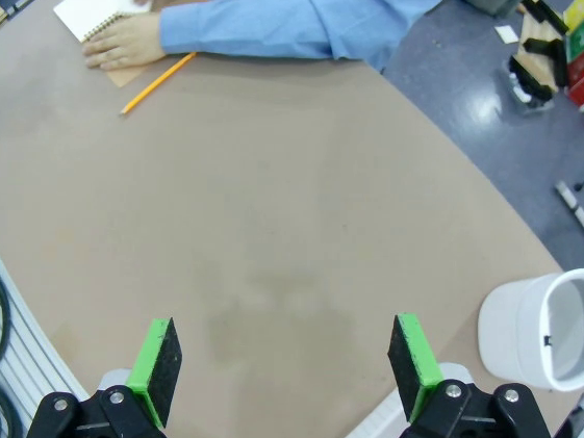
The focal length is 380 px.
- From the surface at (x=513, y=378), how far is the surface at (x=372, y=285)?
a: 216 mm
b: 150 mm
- a
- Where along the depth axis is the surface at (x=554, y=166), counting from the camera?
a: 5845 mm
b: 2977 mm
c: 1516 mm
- c
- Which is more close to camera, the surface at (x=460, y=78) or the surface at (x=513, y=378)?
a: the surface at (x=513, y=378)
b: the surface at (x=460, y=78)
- a
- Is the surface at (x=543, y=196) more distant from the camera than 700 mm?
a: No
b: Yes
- b
